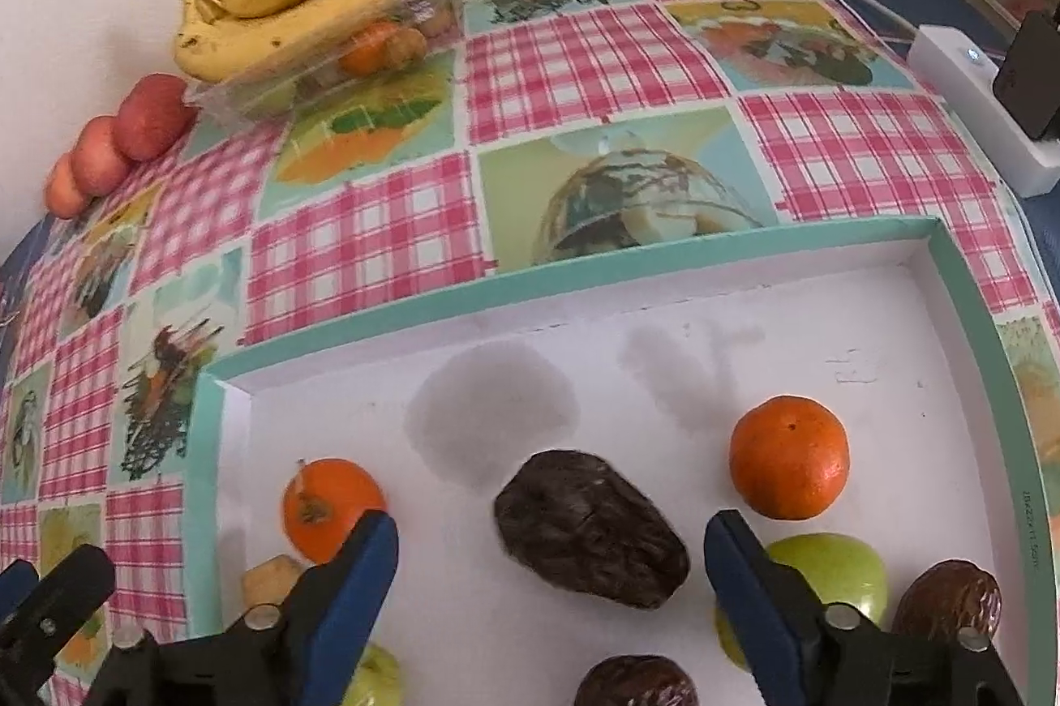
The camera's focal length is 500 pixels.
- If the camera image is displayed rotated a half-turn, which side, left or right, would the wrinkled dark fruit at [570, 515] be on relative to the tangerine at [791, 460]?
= right
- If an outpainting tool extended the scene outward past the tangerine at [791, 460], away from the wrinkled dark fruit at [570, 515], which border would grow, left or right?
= right
